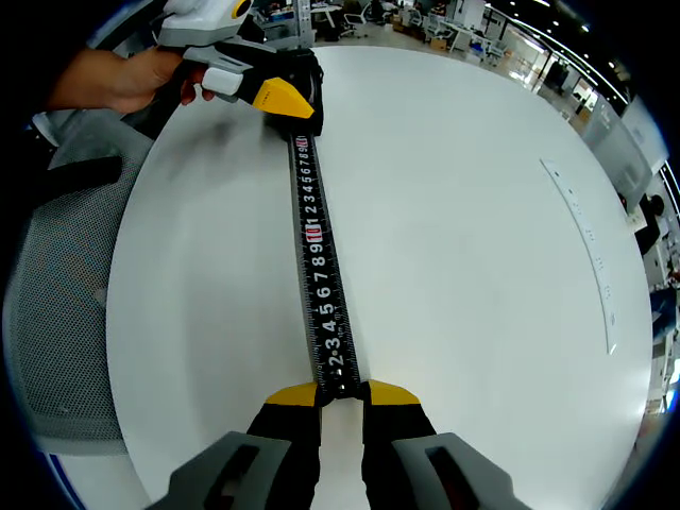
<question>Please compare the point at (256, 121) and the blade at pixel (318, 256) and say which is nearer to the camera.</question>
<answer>blade at pixel (318, 256)</answer>
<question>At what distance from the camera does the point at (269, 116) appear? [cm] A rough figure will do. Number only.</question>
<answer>21</answer>
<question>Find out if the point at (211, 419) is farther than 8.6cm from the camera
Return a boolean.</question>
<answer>True</answer>
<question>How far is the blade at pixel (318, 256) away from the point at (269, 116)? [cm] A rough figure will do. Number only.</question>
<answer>20</answer>
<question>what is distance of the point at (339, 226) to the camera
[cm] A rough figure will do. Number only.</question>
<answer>16</answer>
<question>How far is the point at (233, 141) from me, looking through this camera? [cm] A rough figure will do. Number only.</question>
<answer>19</answer>
